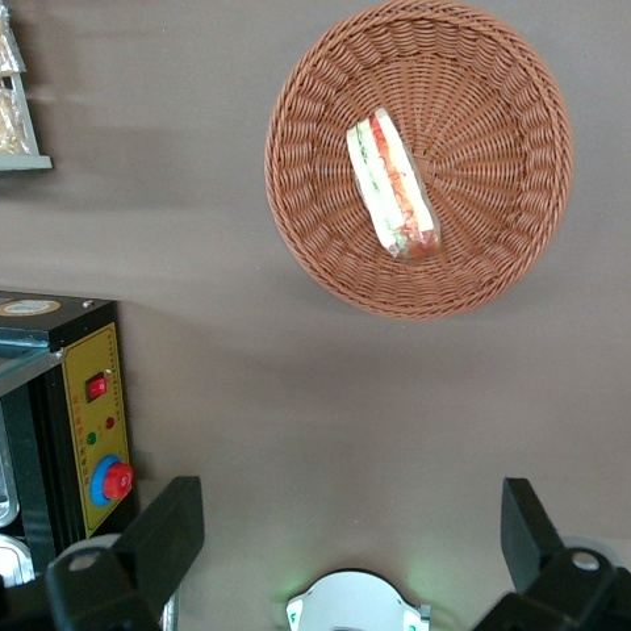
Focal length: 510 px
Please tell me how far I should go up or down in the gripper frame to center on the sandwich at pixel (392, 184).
up 124 mm
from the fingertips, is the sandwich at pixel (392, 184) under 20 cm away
no
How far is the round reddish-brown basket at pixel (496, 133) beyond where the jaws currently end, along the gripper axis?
384 mm
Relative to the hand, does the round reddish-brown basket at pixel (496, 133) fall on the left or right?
right
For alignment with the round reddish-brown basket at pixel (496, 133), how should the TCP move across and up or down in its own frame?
right 117 mm, up 182 mm
